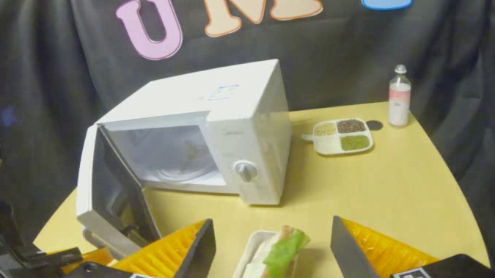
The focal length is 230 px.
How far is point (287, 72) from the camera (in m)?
0.682
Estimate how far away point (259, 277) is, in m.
0.228
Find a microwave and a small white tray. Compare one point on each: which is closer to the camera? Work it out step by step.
Microwave: pixel (195, 136), depth: about 69.2 cm
Small white tray: pixel (328, 147), depth: about 55.7 cm
Comparison: 55.7 < 69.2
Closer: small white tray
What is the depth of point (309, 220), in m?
0.403
